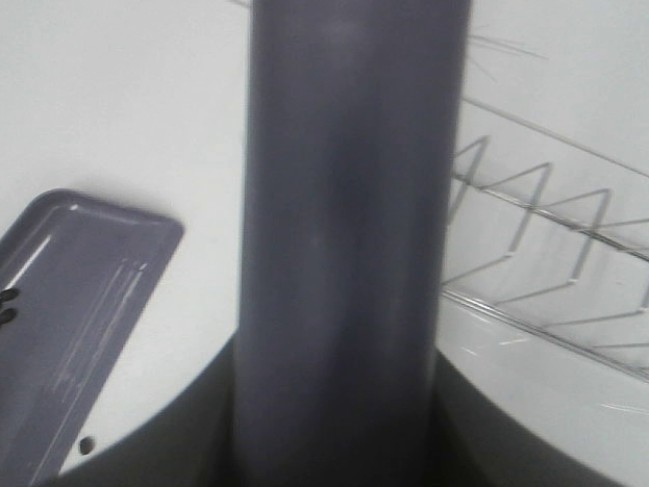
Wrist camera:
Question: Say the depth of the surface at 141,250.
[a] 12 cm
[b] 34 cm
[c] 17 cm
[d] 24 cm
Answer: b

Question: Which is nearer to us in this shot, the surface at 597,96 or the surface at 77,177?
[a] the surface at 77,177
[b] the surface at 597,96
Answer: a

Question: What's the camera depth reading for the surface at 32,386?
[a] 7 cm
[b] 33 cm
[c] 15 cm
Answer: b

